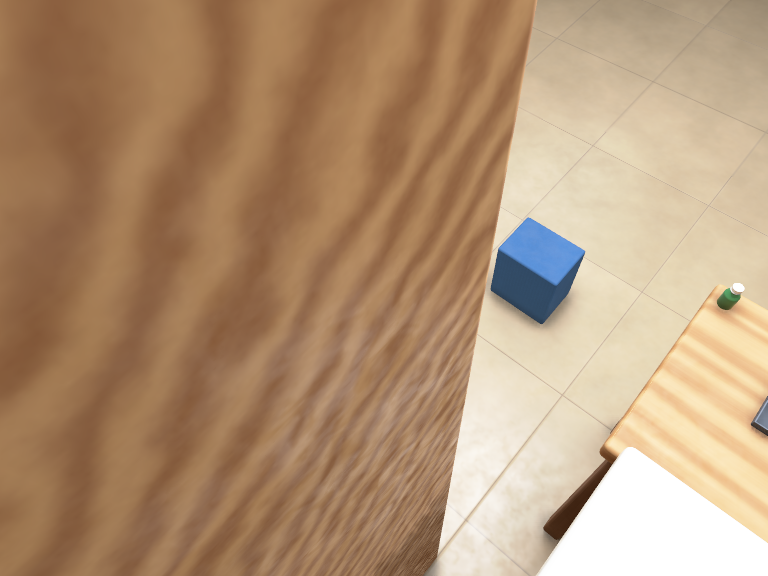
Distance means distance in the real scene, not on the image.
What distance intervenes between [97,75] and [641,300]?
2156 mm

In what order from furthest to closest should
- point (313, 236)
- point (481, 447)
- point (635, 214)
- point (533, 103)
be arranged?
point (533, 103)
point (635, 214)
point (481, 447)
point (313, 236)

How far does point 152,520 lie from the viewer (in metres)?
0.239

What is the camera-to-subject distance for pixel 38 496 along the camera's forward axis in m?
0.175

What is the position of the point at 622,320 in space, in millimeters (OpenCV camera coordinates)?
(811, 111, 2015)

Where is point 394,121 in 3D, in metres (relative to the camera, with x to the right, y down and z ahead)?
(0.004, -0.059, 0.210)

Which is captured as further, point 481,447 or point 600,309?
point 600,309

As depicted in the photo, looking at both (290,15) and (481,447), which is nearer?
(290,15)

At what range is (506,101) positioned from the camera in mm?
274

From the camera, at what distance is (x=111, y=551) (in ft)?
0.746

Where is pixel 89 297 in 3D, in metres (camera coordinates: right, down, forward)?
(-0.073, 0.002, 0.147)

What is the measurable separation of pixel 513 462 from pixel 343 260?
5.532 feet

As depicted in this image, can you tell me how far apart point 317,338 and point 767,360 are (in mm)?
1113

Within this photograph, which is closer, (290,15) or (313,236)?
(290,15)

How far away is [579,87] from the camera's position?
262.7 centimetres

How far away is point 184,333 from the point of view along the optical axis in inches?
7.29

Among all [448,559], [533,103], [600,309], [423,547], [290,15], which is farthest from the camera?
[533,103]

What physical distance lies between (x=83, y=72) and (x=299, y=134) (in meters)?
0.068

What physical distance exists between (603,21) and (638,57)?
11.60 inches

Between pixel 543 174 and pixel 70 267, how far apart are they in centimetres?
238.9

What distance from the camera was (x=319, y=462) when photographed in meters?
0.363

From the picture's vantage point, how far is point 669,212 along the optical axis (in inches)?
88.30

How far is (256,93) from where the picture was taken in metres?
0.152
